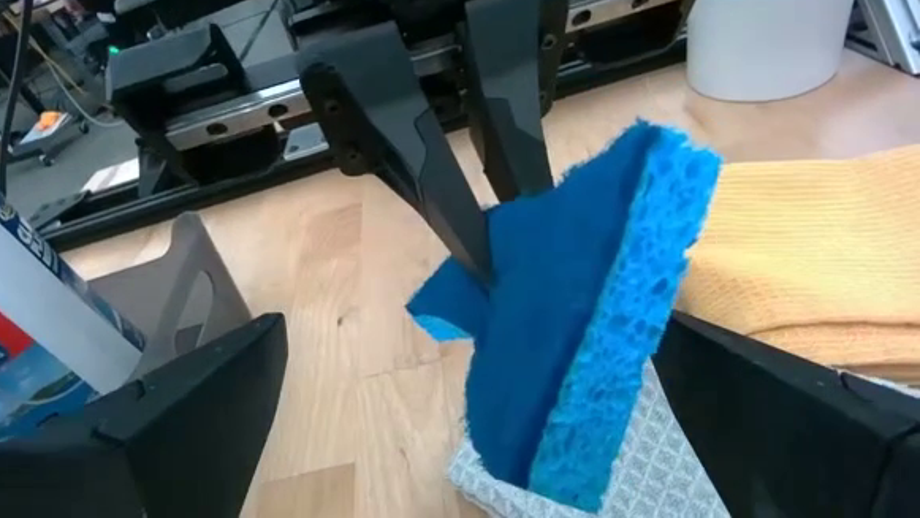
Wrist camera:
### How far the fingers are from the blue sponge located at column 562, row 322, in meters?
0.027m

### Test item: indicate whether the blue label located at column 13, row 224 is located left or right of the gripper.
left

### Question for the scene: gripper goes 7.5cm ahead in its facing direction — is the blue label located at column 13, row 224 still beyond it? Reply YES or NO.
YES

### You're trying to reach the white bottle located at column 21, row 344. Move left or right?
left

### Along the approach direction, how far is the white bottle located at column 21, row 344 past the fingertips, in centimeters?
8.9cm

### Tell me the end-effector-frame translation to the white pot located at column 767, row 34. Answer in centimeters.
right by 21.0cm; up by 6.7cm; forward by 25.0cm

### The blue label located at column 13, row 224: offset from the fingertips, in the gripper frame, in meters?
left by 0.202m; down by 0.020m; forward by 0.131m

